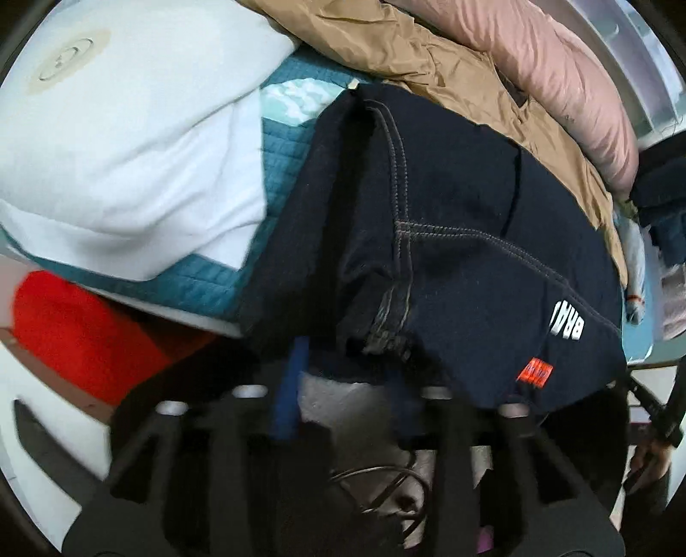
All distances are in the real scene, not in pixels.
Measure how far the spot at pixel column 264, row 262 and the spot at pixel column 152, row 165 are from each other. Answer: approx. 9.9 cm
How far off is the spot at pixel column 152, row 165 from whoever took this picture? Answer: approx. 12.1 cm
the depth at the spot at pixel column 359, row 87? Answer: approx. 17.3 cm
How much distance lies between the spot at pixel column 359, row 87 and the spot at pixel column 321, row 173, point to point? Answer: approx. 9.3 cm
What distance is the spot at pixel column 408, row 220 from the camera at? Answer: approx. 14.9 cm
Range to the spot at pixel column 181, row 274? Answer: approx. 14.6 cm
How far off is the spot at pixel column 408, row 220 from the spot at pixel column 412, row 303? Answer: approx. 4.9 cm
